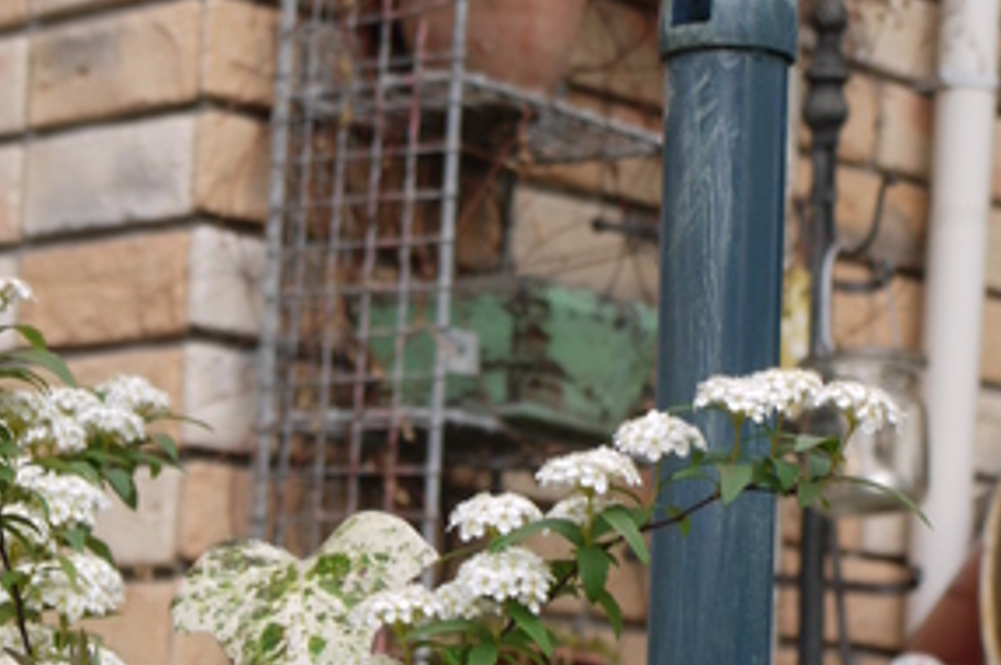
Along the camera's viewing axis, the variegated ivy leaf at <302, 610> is 1.59m out.
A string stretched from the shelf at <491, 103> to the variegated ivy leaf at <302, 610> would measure 1.69m.
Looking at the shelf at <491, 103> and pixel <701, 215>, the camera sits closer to pixel <701, 215>.
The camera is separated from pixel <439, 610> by 1.56m.
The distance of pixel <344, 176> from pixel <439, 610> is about 1.70m.
